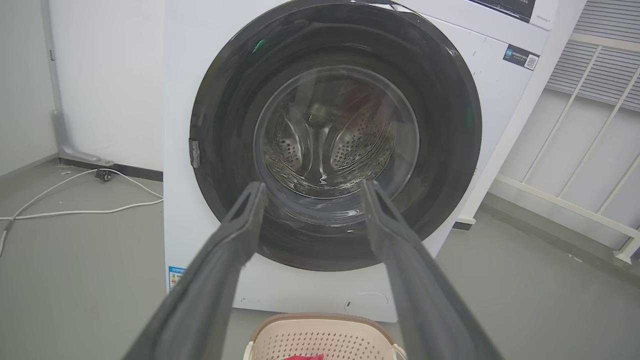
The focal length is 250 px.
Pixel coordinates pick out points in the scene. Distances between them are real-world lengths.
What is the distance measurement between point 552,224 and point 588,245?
0.23 meters

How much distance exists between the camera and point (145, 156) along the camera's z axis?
1065 millimetres

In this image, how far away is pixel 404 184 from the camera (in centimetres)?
47.9

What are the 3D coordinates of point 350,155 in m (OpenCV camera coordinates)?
(0.066, -0.038, 0.513)

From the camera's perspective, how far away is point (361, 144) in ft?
1.64

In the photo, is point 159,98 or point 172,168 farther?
point 159,98

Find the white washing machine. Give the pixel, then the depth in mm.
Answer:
(500, 90), 421 mm

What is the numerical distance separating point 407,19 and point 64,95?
129.6cm

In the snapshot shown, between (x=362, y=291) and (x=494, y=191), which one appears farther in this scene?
(x=494, y=191)

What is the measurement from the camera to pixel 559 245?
55.16 inches

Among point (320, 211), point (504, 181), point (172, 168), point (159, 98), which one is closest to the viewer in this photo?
point (172, 168)

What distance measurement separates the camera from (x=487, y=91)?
42.1 centimetres

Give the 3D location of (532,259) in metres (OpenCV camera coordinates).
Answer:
(1.083, 0.436, 1.201)

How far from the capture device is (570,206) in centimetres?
151.2

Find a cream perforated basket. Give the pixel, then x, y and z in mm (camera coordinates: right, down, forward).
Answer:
(280, 329), at (-81, 326, 506)

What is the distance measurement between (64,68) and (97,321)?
3.122 feet

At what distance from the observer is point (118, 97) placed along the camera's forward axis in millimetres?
947

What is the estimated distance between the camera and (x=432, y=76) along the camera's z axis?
0.37m

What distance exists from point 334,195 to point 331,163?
0.08 metres
